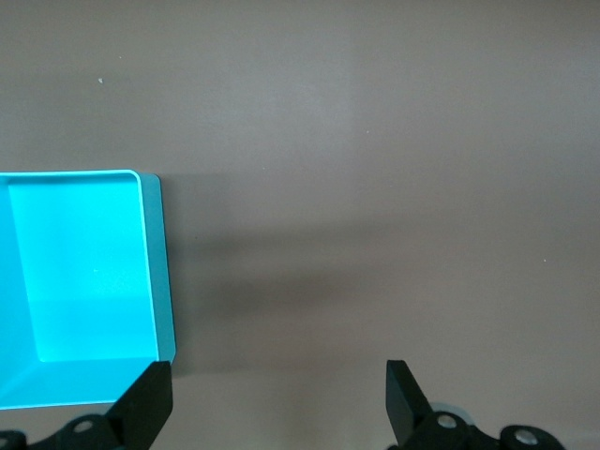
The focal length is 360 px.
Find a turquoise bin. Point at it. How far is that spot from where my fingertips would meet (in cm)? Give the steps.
Where the fingertips would meet: pixel (280, 366), depth ≈ 16.4 cm
Turquoise bin: pixel (86, 314), depth ≈ 57.5 cm
Ahead = object depth − fingertip depth = 57.5 − 16.4 = 41.1 cm
Right of the fingertips ≈ -33.5 cm
Down from the fingertips ≈ 7.4 cm
Straight-line distance = √(ahead² + right² + down²) = √(41.1² + (-33.5)² + 7.4²) = 53.5 cm
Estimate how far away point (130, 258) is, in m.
0.561
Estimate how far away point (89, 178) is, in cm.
53.1
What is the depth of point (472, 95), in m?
0.543
